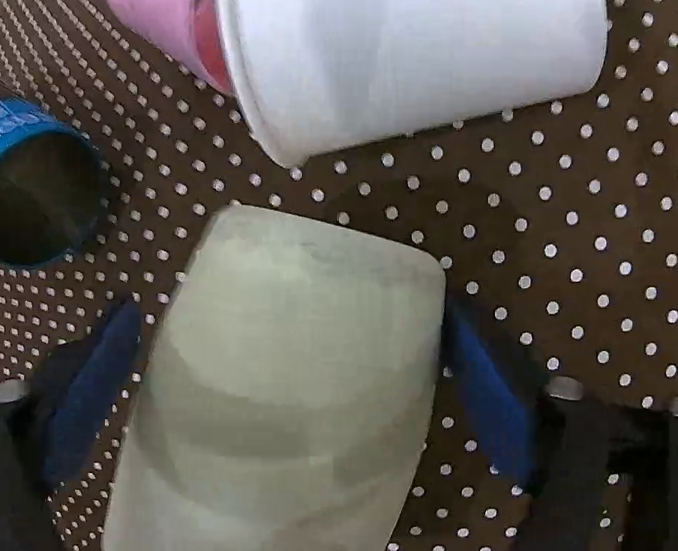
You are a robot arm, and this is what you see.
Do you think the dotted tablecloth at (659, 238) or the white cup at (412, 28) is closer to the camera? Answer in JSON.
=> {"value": "white cup"}
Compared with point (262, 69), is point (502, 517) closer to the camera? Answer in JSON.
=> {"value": false}
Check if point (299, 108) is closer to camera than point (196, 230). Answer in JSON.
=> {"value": true}
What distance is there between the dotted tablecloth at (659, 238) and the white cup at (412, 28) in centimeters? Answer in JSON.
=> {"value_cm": 9.8}
